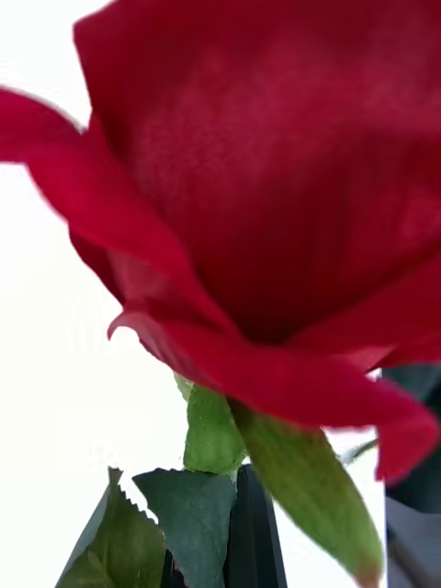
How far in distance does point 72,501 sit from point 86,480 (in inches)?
0.64

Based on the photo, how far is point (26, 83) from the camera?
25.4 centimetres

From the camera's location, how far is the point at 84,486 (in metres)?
0.264

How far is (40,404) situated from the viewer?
0.830 ft

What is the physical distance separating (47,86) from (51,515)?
310 millimetres

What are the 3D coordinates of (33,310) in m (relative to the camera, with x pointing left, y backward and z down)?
(0.128, -0.252, 0.011)

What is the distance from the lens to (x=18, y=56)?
0.252m

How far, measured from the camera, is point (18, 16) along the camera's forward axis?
0.829ft

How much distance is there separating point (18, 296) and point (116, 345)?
77 mm

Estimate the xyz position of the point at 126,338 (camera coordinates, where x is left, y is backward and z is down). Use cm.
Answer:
(7.0, -28.4, 3.4)

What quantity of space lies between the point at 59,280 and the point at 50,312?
24 mm

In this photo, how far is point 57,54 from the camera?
265 mm

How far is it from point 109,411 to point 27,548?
103 mm

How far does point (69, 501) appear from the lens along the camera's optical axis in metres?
0.260

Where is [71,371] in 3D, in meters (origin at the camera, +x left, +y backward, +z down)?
(0.106, -0.263, 0.056)

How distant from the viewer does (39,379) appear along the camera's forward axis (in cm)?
25.3

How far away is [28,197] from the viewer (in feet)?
0.833
